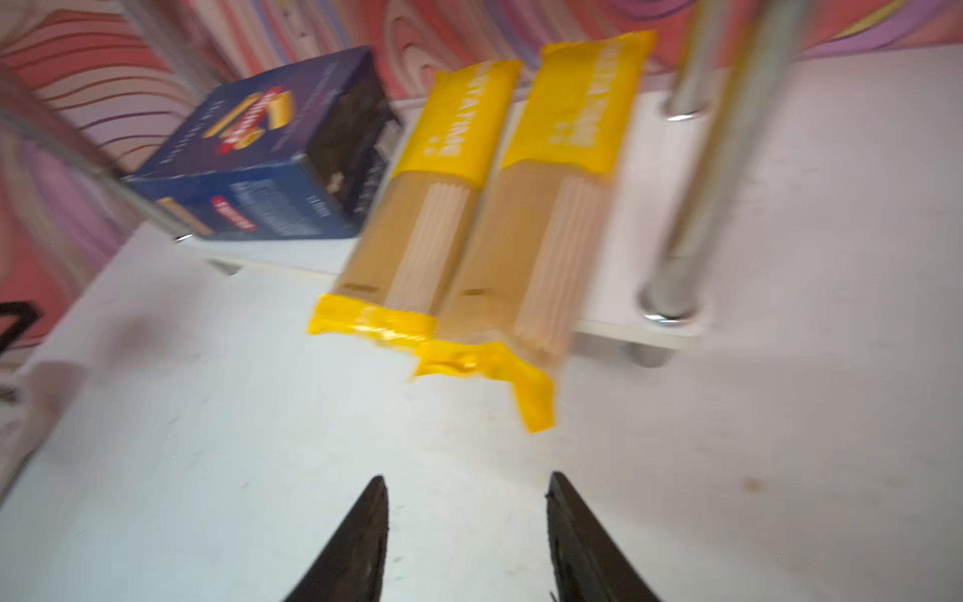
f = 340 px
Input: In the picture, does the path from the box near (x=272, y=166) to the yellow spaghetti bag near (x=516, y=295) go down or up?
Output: down
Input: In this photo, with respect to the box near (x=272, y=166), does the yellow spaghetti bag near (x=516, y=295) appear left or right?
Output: right
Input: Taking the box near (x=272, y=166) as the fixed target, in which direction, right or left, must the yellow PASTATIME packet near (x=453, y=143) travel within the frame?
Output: left
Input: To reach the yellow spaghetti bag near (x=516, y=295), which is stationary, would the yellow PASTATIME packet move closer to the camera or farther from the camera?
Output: closer
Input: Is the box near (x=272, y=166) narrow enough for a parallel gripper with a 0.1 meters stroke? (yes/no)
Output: No
